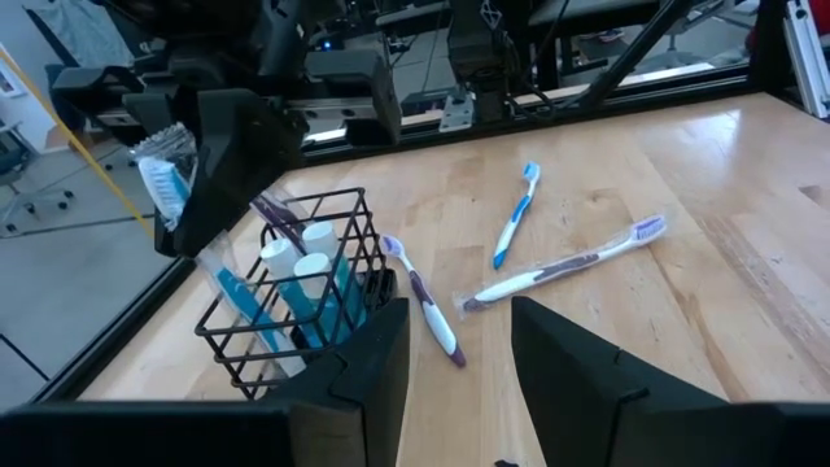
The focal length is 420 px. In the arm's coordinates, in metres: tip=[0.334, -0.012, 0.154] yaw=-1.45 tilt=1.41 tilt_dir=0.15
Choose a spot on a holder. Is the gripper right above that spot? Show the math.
Holder: at (309, 292)
Spot straight below the gripper: below the image
Error right in the image ≈ -0.095 m
Error up in the image ≈ 0.126 m
Image right, in the arm's axes = (cos(yaw), sin(yaw)) = (cos(-1.45), sin(-1.45)) = (0.121, -0.993)
Image up, in the arm's axes = (-sin(yaw), cos(yaw)) = (0.993, 0.121)
Move = error right × image right + error up × image up = -0.095 × (0.121, -0.993) + 0.126 × (0.993, 0.121) = (0.114, 0.110) m
Goal = tip + move = (0.334, -0.012) + (0.114, 0.110) = (0.448, 0.098) m
Distance to move = √(0.114² + 0.110²) = 0.158 m
Lined up (within 0.02 m)? 0.158 ≥ 0.02, so no
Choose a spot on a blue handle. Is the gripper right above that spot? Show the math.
Blue handle: at (243, 295)
Spot straight below the gripper: below the image
Error right in the image ≈ -0.118 m
Error up in the image ≈ 0.098 m
Image right, in the arm's axes = (cos(yaw), sin(yaw)) = (cos(-1.45), sin(-1.45)) = (0.121, -0.993)
Image up, in the arm's axes = (-sin(yaw), cos(yaw)) = (0.993, 0.121)
Move = error right × image right + error up × image up = -0.118 × (0.121, -0.993) + 0.098 × (0.993, 0.121) = (0.083, 0.129) m
Goal = tip + move = (0.334, -0.012) + (0.083, 0.129) = (0.417, 0.117) m
Distance to move = √(0.083² + 0.129²) = 0.153 m
Lined up (within 0.02 m)? 0.153 ≥ 0.02, so no
